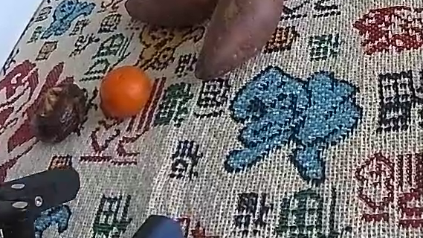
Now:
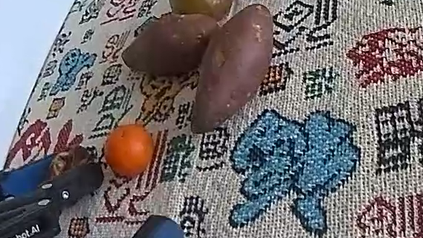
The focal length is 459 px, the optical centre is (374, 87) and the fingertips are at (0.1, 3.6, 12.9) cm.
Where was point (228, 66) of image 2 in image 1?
[240, 19]
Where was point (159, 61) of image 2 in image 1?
[164, 12]
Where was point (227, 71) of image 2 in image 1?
[239, 23]
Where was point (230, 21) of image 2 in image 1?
out of view
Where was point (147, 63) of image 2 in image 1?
[150, 14]
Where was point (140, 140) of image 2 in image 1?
[138, 83]
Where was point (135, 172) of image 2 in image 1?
[128, 114]
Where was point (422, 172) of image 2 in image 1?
[421, 134]
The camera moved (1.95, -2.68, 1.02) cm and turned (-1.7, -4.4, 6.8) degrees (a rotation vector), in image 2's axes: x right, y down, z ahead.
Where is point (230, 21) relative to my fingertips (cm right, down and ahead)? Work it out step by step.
Match in image 1: out of view, so can't triangulate
Estimated depth ≈ 26.3 cm
Right of the camera ≈ -8.6 cm
Down from the camera ≈ -3.9 cm
Offset = (right, down, depth) - fingertips = (-8.6, -3.9, 26.3) - (0.1, 3.6, 12.9) = (-8.7, -7.5, 13.4) cm
Would the fingertips close on that exact spot? no
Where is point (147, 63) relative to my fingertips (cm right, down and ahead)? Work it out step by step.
Match in image 1: (150, 14)
Lens distortion: large, but it mostly cancels out here
Without the rotation = (150, 14) rotated by (1.7, 4.4, -6.8) degrees = (184, 27)
Shift in x = 184 - 147 = 37 px
Pixels from centre = 184 - 374 = -190 px
Depth = (focal length × move right - pixels from centre × move ahead) / shift = (459 × 1.95 - (-190) × 1.02) / 37 = (895.05 - (-193.8)) / 37 = 1088.85 / 37 = 29.4 cm
Right of the camera ≈ -15.9 cm
Down from the camera ≈ -1.7 cm
Offset = (right, down, depth) - fingertips = (-15.9, -1.7, 29.4) - (0.1, 3.6, 12.9) = (-16.0, -5.3, 16.5) cm
Would the fingertips close on that exact spot? no
